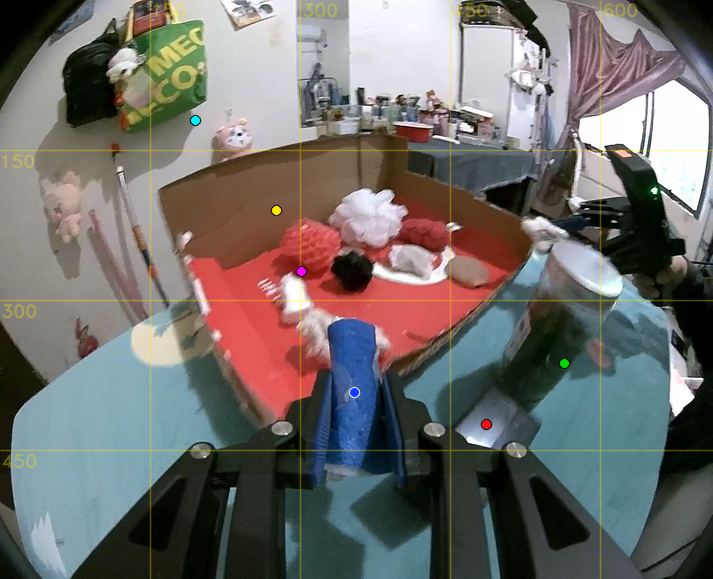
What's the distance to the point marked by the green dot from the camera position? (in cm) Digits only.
14.2

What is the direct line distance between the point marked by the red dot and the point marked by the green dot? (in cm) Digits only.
8.3

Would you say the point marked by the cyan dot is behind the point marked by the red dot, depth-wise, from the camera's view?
yep

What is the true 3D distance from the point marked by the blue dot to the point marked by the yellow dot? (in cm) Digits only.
28.9

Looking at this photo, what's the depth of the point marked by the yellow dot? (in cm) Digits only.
32.5

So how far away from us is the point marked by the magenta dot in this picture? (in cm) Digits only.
31.5

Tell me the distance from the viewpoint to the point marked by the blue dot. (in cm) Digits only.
10.8

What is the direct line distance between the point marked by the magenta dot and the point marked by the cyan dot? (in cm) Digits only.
95.7

